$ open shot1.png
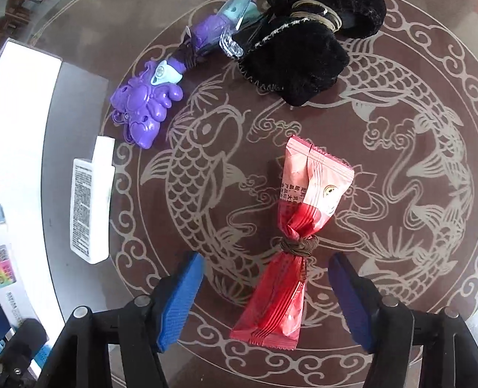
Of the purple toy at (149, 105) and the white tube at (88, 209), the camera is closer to the purple toy.
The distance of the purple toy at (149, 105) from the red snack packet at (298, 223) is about 116 mm.
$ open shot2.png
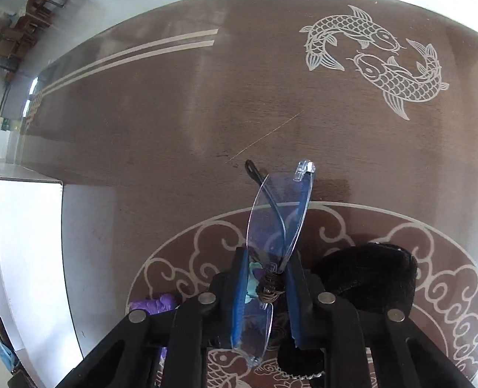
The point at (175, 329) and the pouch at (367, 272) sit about 90 mm from each other.
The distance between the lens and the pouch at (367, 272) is 95 mm.
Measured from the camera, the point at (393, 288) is 87 mm away.
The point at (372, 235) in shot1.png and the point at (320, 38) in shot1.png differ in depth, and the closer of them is the point at (320, 38) in shot1.png.
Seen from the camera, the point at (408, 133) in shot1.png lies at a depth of 107 mm.
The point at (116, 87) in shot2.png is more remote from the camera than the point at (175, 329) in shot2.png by 134 mm.
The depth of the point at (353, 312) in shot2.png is 64 mm.
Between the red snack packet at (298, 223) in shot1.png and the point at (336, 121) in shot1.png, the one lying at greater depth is the point at (336, 121) in shot1.png.
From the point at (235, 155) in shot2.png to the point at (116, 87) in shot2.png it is 162 mm.
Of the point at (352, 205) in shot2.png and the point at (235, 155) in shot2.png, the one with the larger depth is the point at (235, 155) in shot2.png.
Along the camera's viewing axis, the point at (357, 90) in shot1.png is 114 mm out.
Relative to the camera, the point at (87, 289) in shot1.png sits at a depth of 195 mm.
